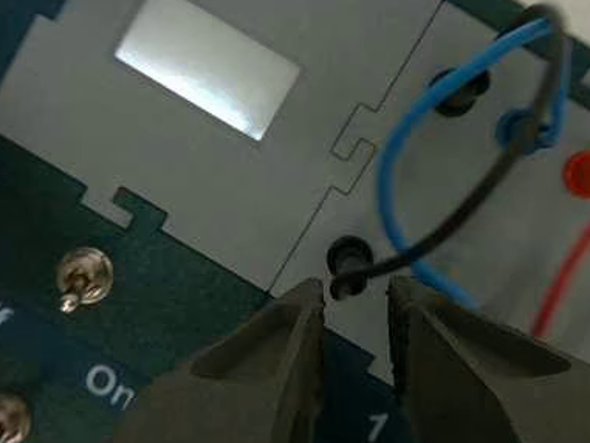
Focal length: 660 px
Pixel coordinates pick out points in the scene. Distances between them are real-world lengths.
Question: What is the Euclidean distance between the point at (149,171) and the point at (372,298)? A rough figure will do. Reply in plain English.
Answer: I get 3 inches.

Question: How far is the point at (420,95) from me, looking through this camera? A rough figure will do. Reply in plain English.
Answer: Around 7 inches.

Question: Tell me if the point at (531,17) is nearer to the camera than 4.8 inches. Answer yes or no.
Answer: no

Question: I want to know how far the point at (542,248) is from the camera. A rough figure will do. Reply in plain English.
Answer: Around 8 inches.

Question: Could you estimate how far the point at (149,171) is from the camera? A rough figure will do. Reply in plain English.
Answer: I'd say 8 inches.

